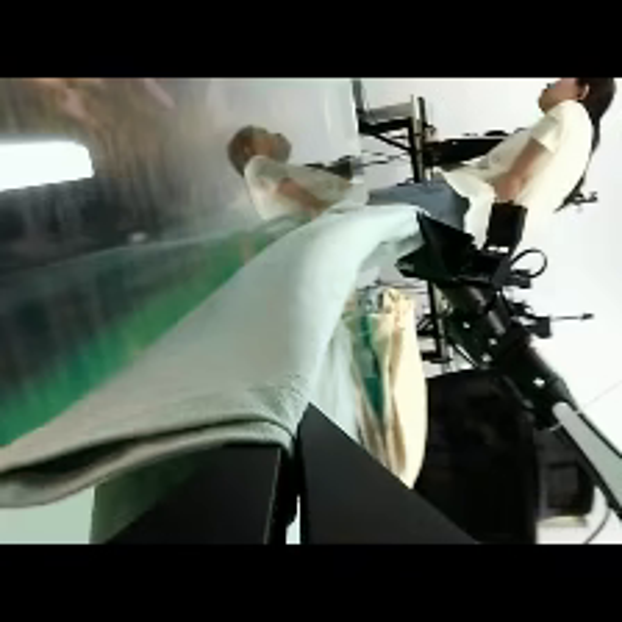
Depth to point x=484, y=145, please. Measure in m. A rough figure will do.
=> 2.44
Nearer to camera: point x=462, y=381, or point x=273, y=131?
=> point x=273, y=131
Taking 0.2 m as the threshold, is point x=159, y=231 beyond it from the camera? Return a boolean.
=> true
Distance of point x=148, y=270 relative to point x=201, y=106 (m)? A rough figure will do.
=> 0.17
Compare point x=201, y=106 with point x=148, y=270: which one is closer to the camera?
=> point x=148, y=270
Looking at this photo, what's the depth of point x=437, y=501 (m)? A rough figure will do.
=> 1.83
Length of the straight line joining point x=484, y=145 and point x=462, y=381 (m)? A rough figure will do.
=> 1.05
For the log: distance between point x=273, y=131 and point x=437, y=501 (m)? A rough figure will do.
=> 1.39
